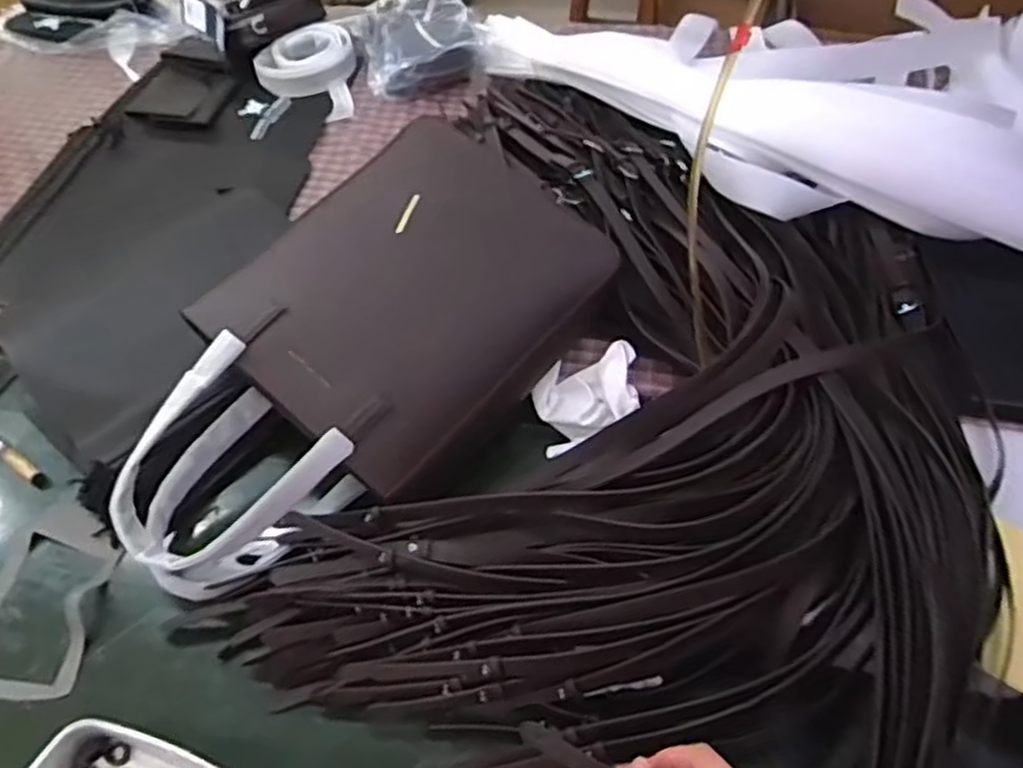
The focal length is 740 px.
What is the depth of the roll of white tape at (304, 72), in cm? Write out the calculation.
Edges: (253, 65), (356, 65)
Real size ≈ 16.5 cm
Apparent size = 356 − 253 = 103 px
Depth = focal length × real size ÷ apparent size = 740 × 16.5 ÷ 103 = 118.5 cm
